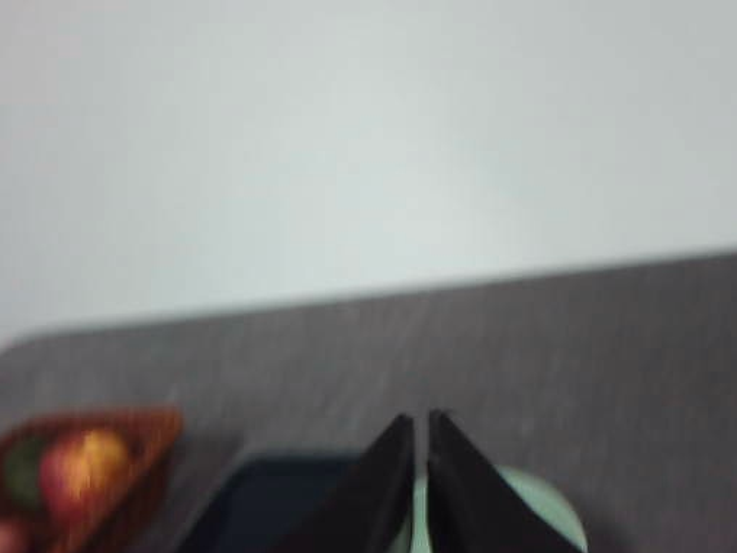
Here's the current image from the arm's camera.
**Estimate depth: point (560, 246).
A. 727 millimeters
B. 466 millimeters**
A

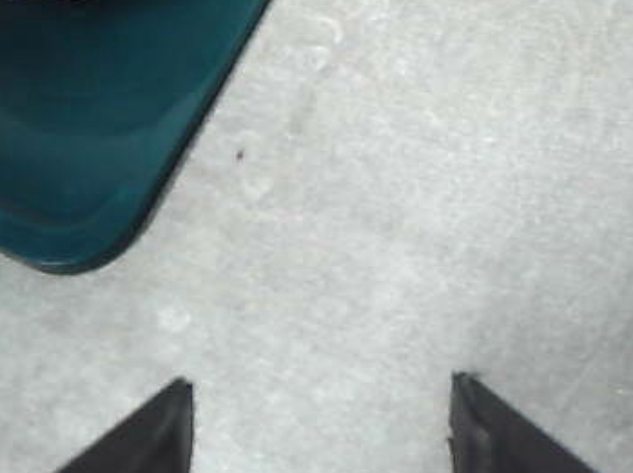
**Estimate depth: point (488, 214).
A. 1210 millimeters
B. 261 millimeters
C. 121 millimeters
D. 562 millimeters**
B

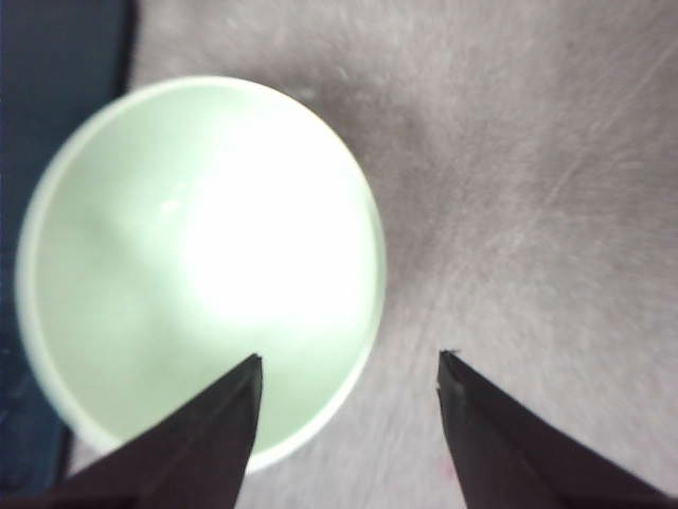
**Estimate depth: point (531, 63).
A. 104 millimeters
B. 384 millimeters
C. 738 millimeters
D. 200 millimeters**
D

